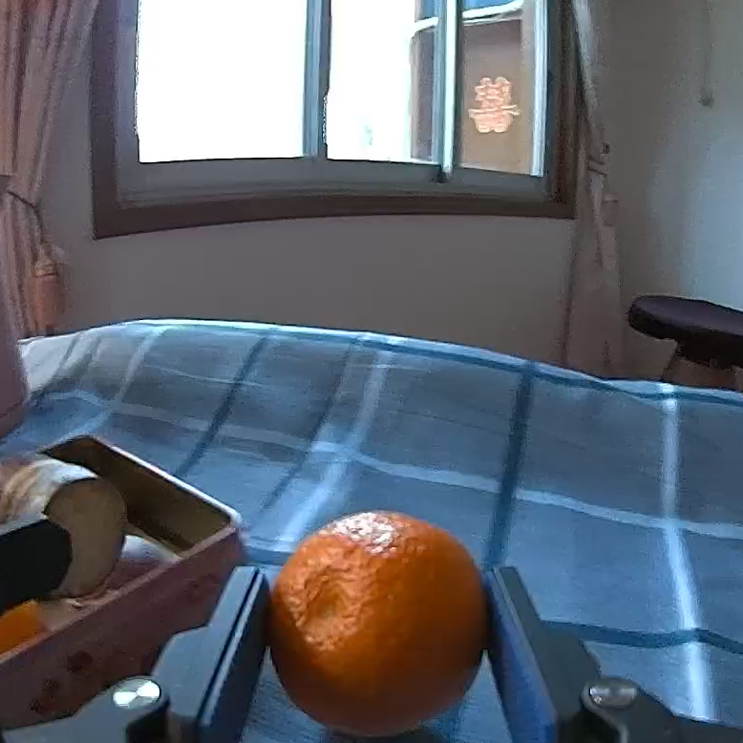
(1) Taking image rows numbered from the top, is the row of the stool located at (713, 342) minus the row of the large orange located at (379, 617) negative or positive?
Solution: Negative.
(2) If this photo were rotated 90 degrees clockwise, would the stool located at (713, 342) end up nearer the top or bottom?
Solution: Bottom.
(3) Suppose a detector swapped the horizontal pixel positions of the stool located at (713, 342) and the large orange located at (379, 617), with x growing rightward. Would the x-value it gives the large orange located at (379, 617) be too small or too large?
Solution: Too large.
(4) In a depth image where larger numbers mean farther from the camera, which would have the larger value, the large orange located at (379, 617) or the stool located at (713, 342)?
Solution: The stool.
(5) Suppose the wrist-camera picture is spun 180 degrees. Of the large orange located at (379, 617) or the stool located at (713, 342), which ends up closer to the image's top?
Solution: The large orange.
